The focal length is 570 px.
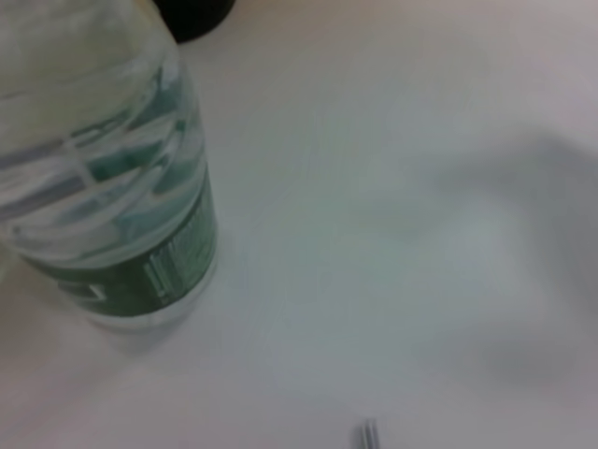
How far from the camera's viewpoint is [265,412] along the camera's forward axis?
0.688 feet

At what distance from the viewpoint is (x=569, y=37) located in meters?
0.287

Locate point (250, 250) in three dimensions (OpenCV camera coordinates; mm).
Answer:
(-17, 10, 234)

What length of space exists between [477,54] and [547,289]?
0.119 m

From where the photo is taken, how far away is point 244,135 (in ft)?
0.835

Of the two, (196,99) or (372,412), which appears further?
(196,99)

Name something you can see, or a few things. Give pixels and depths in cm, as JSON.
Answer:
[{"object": "bottle", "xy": [113, 207], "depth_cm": 12.7}]

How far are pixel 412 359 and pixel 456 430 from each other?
0.029 metres

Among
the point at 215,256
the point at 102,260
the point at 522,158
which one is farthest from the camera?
the point at 522,158

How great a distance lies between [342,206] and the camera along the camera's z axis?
244mm

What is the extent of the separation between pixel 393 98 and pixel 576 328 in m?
0.126

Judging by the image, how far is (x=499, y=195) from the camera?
0.820 ft

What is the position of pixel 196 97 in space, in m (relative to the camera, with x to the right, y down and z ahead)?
(-0.044, -0.059, 0.261)

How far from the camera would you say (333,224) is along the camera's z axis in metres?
0.240

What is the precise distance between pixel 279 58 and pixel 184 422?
16.8 centimetres

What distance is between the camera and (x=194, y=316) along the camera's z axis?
22.2 cm

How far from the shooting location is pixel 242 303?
0.225 meters

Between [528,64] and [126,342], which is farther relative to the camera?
[528,64]
